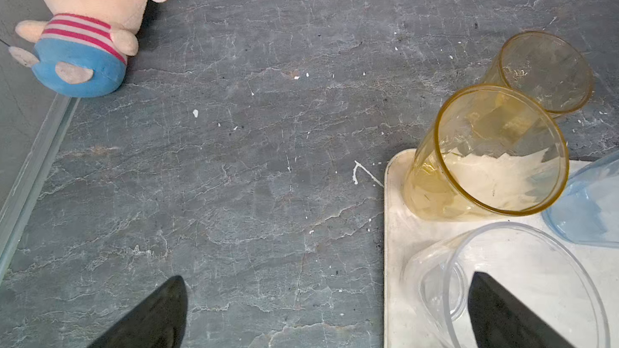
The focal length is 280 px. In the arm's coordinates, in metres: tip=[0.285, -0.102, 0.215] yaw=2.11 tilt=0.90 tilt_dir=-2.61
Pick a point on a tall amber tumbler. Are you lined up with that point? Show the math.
Tall amber tumbler: at (552, 70)
Where the gripper would land, going straight down: (323, 281)
Offset right in the picture: about 0.228 m
Offset up in the picture: about 0.177 m
Picture right, in the arm's axes = (cos(yaw), sin(yaw)) = (cos(2.11), sin(2.11)) = (-0.513, 0.858)
Picture up, in the arm's axes = (-sin(yaw), cos(yaw)) = (-0.858, -0.513)
Move = offset right * picture right + offset up * picture up = 0.228 * (-0.513, 0.858) + 0.177 * (-0.858, -0.513) = (-0.269, 0.105) m
Target = tip + move = (0.285, -0.102) + (-0.269, 0.105) = (0.016, 0.003) m
Distance to move = sqrt((-0.269)^2 + 0.105^2) = 0.289 m
Lined up (within 0.02 m)? 0.289 >= 0.02, so no
